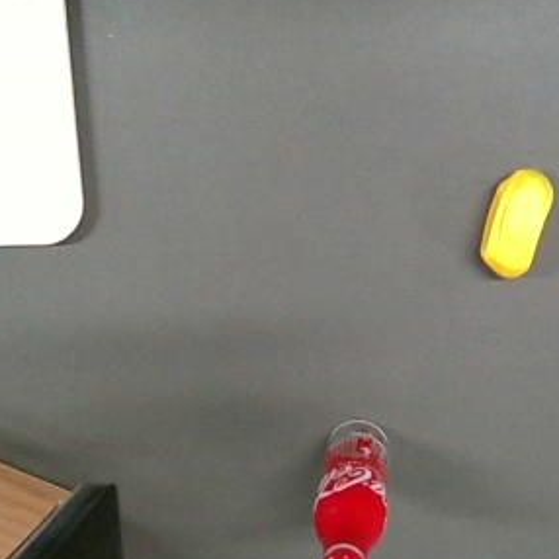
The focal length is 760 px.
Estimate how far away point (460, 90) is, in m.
0.585
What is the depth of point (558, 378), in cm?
62.7
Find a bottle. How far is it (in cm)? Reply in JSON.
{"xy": [352, 505], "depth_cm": 52.4}
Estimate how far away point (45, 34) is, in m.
0.579
